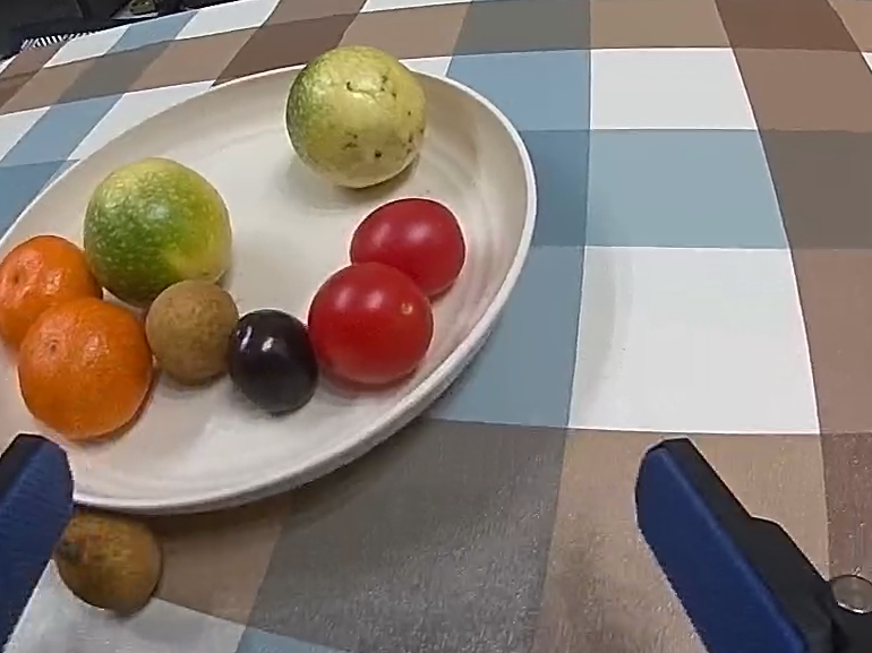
Q1. Can I get the width of the red tomato @ x=368, y=315? (in metres) Just the number.
A1. 0.031

Q2. So how far away from us is the plate @ x=198, y=447 in this picture? (in metres) Just the number.
A2. 0.184

Q3. what is distance between the plate @ x=198, y=447 and the red tomato @ x=368, y=315
(in metres) Just the number.
A3. 0.063

Q4. the depth at the red tomato @ x=368, y=315? (in metres) Just the number.
A4. 0.168

